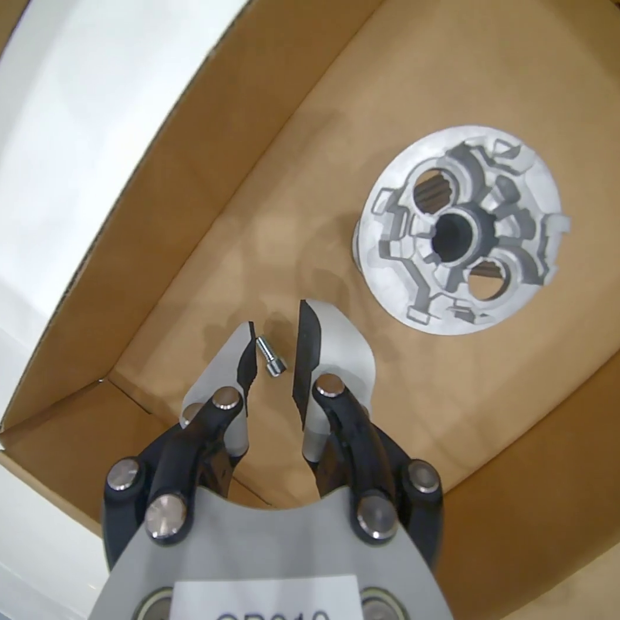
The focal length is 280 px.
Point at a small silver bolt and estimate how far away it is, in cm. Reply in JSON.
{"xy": [270, 357], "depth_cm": 14.7}
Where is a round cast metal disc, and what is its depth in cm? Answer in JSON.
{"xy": [459, 228], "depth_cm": 8.2}
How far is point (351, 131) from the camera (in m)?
0.124
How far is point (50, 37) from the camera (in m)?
0.122
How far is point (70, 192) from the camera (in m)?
0.143
